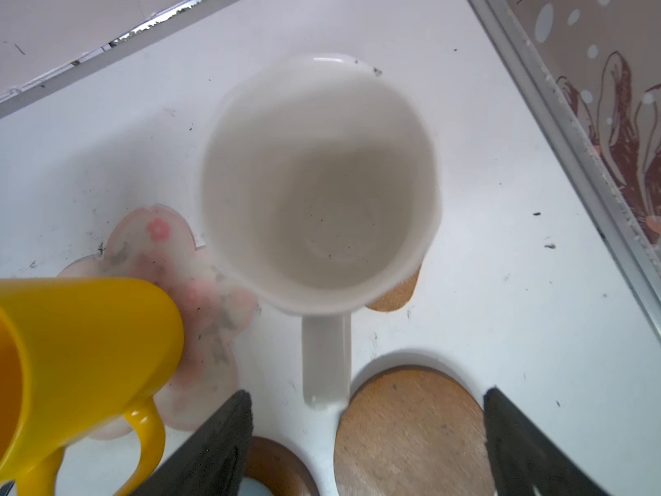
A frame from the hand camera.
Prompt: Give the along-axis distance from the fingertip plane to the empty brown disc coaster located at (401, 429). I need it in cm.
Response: 5.3 centimeters.

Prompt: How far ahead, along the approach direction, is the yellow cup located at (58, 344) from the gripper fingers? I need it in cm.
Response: 2.1 centimeters.

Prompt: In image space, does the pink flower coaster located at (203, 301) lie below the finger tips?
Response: No.

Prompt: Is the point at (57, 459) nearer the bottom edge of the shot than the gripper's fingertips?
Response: Yes.

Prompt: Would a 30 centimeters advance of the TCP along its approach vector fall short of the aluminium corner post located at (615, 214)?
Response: No.

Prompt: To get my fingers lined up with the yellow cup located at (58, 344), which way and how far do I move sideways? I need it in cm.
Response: Left by 12.7 centimeters.

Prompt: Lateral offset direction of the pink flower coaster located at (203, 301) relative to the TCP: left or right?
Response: Left.

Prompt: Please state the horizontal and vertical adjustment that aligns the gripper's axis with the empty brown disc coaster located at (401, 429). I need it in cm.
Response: Right by 2.2 centimeters, down by 9.9 centimeters.

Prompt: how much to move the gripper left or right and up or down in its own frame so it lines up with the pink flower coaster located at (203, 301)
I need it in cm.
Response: Left by 12.2 centimeters, down by 3.8 centimeters.

